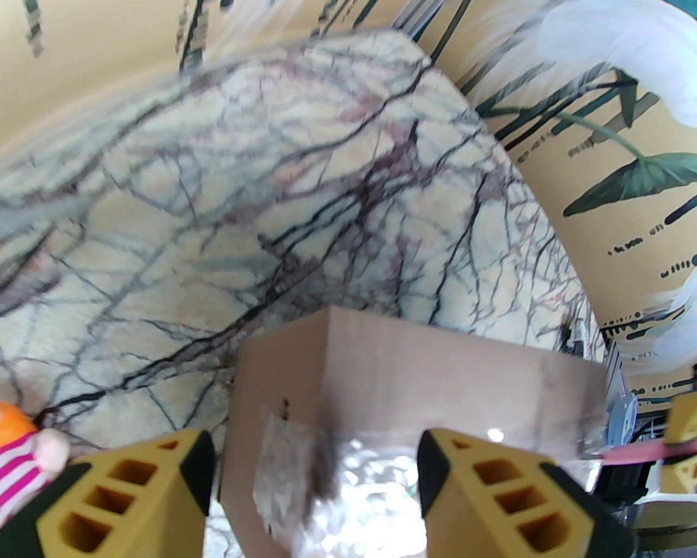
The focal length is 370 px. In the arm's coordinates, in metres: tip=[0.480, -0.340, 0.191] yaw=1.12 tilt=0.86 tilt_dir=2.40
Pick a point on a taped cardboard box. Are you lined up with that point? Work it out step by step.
Taped cardboard box: pixel (381, 370)
Going straight down, the gripper lands at: (220, 407)
Gap right in the picture: about 0.035 m
Gap up in the picture: about 0.019 m
Picture right, in the arm's axes = (cos(yaw), sin(yaw)) = (cos(1.12), sin(1.12)) = (0.436, 0.900)
Picture up, in the arm's axes = (-sin(yaw), cos(yaw)) = (-0.900, 0.436)
Move = gap right * picture right + gap up * picture up = 0.035 * (0.436, 0.900) + 0.019 * (-0.900, 0.436) = (-0.002, 0.040) m
Target = tip + move = (0.480, -0.340) + (-0.002, 0.040) = (0.478, -0.300) m
Distance to move = sqrt((-0.002)^2 + 0.040^2) = 0.040 m
Lined up (within 0.02 m)? 0.040 >= 0.02, so no
